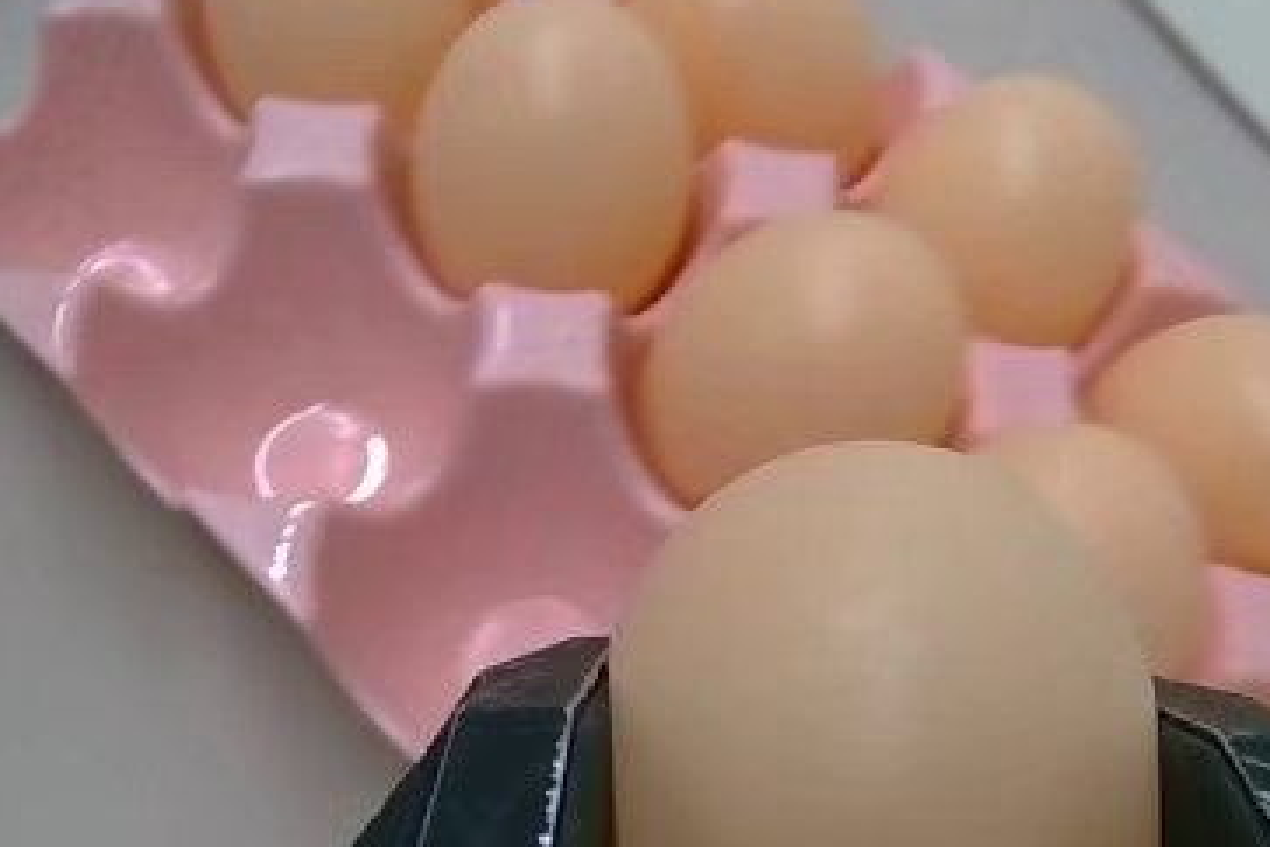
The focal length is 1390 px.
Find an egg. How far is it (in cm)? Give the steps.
Position in the image: (883, 813)
Edges: (617, 833), (1156, 817)
Apparent size = sqrt((1156 - 617)^2 + (833 - 817)^2) = 539 px
Physical size: about 3.3 cm
Depth = focal length * physical size / apparent size = 1390 * 3.3 / 539 = 8.5 cm
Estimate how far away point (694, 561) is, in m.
0.091
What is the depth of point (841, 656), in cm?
8.2
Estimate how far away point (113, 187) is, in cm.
20.4
